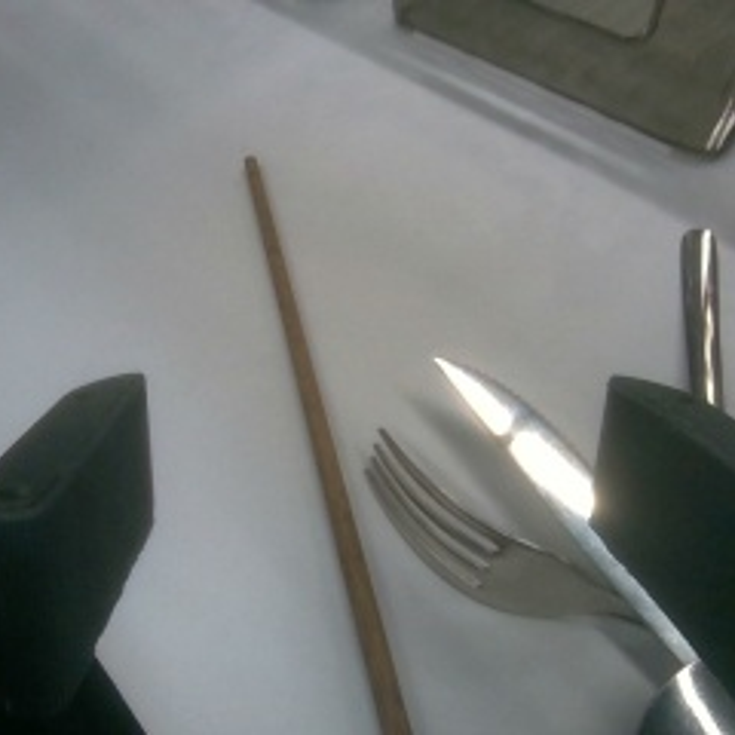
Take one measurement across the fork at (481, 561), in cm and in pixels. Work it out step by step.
Actual span ≈ 1.7 cm
Edges: (462, 589), (501, 534)
Span in the image = √((501 − 462)² + (589 − 534)²) = 67 px
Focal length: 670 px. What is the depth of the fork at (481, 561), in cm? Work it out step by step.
Distance from the camera = focal length × actual span ÷ span in the image = 670 × 1.7 ÷ 67 = 17.0 cm
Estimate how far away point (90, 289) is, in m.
0.231
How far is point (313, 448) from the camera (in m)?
0.188
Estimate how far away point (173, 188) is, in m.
0.254
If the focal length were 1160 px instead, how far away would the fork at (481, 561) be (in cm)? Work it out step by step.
Distance from the camera = focal length × actual span ÷ span in the image = 1160 × 1.7 ÷ 67 = 29.4 cm
